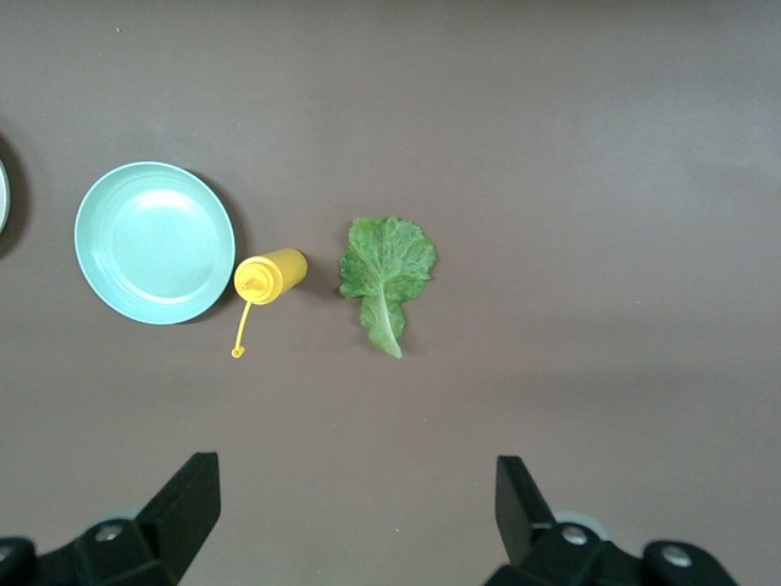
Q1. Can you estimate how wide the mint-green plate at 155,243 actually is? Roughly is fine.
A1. 20 centimetres

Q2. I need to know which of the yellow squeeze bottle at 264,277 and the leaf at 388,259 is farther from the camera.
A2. The leaf

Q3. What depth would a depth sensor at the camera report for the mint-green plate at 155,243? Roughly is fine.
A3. 59 centimetres

